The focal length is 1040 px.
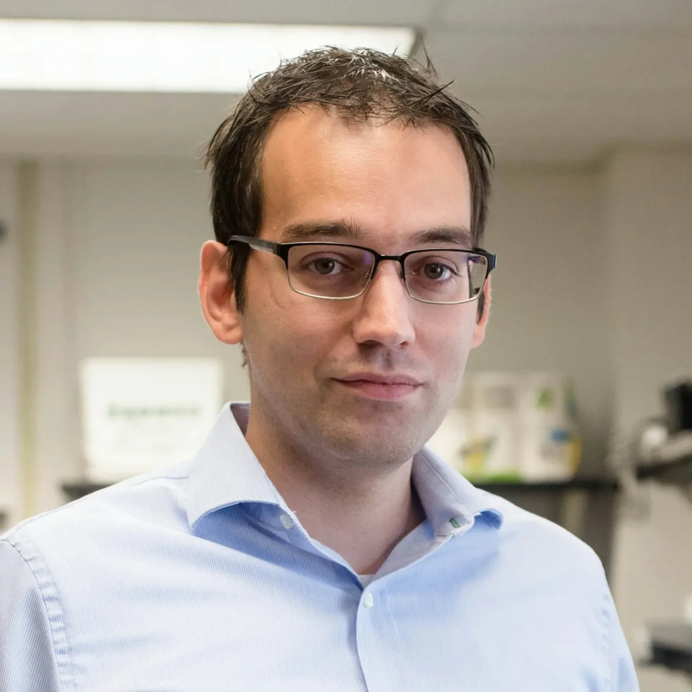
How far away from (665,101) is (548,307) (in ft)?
2.65

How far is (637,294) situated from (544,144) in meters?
0.59

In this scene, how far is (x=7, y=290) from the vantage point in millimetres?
3419

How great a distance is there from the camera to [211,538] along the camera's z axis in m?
1.01

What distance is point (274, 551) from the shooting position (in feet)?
3.31

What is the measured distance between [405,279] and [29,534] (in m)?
0.43

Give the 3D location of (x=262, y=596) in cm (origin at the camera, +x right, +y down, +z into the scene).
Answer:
(-8, 24, 98)

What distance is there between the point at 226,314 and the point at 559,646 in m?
0.50

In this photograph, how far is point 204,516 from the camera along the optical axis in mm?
1008

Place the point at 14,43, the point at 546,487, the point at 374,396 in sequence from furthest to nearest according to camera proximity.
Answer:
the point at 546,487 → the point at 14,43 → the point at 374,396

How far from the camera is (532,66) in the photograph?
2897 millimetres

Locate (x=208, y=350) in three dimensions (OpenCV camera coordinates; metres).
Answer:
(-0.46, 0.02, 3.46)

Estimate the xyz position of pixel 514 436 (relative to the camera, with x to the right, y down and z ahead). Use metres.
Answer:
(0.53, 0.29, 3.29)

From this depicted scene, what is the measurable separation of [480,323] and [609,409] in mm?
2387

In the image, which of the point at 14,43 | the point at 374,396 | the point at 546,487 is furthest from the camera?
the point at 546,487

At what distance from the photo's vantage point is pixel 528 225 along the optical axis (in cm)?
362

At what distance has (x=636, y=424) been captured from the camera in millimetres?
3371

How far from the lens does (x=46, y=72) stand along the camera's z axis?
2834 millimetres

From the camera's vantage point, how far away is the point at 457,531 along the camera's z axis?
1078 mm

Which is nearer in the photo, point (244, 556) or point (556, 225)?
point (244, 556)

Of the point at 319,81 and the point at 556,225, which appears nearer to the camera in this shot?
the point at 319,81

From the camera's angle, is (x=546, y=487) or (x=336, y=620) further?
(x=546, y=487)

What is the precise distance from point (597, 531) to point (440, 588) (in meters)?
2.51
